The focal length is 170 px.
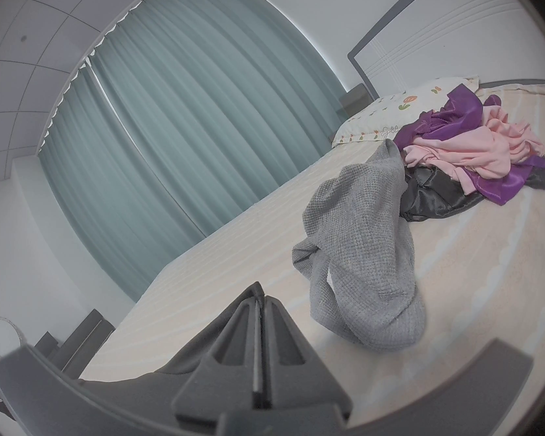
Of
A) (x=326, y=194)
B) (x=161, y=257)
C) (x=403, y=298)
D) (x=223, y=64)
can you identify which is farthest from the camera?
(x=161, y=257)

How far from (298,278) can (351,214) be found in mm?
160

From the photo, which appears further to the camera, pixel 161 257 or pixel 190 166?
pixel 161 257

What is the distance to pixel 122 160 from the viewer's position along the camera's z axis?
1163mm

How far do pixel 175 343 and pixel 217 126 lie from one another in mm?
1338

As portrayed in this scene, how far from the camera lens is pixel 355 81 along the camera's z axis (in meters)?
0.974

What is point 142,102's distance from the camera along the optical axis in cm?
100.7

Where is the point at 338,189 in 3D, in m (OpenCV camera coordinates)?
(0.074, -0.031, 0.183)

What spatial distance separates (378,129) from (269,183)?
0.906m

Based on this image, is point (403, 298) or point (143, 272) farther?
point (143, 272)

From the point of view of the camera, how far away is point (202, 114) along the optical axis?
3.663 ft

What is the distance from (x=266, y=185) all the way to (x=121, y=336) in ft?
4.300

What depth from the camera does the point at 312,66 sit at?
3.547ft

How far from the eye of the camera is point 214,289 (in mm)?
411

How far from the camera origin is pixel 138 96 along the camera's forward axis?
3.217 ft

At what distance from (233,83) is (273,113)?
0.399 m

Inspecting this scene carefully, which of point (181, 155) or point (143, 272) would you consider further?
point (143, 272)

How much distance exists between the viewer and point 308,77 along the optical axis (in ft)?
3.655

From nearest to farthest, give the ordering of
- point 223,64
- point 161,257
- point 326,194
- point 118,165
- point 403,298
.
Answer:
point 403,298 < point 326,194 < point 223,64 < point 118,165 < point 161,257

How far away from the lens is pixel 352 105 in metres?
1.052

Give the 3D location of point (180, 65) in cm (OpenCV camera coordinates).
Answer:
(-72.3, -124.3, 94.3)

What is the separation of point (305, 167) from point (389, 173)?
1208 mm

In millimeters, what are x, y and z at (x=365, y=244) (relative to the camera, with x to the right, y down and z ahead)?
(81, 23, 138)
